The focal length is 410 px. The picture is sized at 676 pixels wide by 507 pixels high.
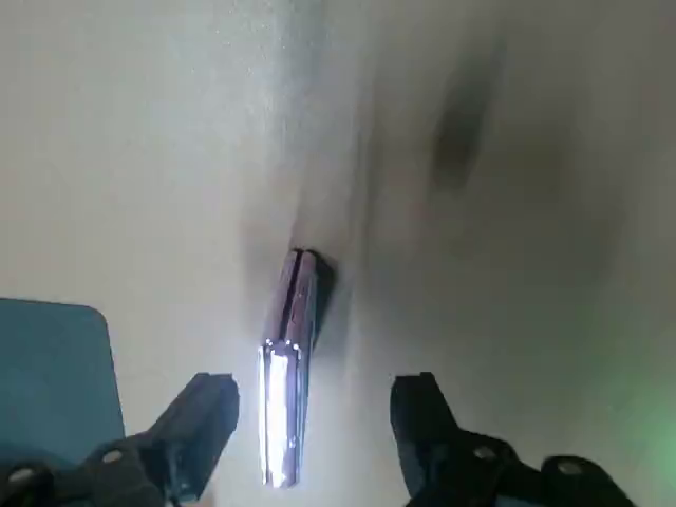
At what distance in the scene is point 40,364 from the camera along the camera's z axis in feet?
0.83

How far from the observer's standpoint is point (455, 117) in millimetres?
188

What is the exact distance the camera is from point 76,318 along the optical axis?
23.7cm

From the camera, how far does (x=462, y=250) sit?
0.705ft

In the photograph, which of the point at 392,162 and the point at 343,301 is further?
the point at 343,301

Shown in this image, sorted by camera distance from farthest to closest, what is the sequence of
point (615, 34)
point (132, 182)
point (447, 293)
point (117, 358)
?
point (117, 358) → point (447, 293) → point (132, 182) → point (615, 34)

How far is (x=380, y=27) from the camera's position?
0.568 ft

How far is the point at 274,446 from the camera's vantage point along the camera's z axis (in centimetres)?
16.0

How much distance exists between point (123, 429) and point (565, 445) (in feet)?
0.98

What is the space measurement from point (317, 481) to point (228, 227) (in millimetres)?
197

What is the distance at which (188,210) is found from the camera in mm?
209

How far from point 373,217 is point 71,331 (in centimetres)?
19.1

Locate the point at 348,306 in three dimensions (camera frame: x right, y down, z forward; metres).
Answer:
(0.004, 0.028, 0.230)

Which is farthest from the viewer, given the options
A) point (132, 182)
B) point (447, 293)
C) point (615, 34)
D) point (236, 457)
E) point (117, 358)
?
point (236, 457)

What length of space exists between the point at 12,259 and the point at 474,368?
0.27 meters

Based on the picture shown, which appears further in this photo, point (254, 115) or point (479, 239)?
point (479, 239)

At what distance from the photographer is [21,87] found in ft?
0.61

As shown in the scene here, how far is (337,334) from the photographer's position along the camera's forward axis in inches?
9.38

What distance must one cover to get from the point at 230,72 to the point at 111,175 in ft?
0.26

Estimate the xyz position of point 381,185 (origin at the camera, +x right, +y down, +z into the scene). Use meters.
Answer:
(0.020, -0.036, 0.202)

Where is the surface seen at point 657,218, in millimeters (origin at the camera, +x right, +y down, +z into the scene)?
(160, -20, 205)

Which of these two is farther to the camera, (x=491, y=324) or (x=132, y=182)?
(x=491, y=324)

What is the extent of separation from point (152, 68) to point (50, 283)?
0.14 m
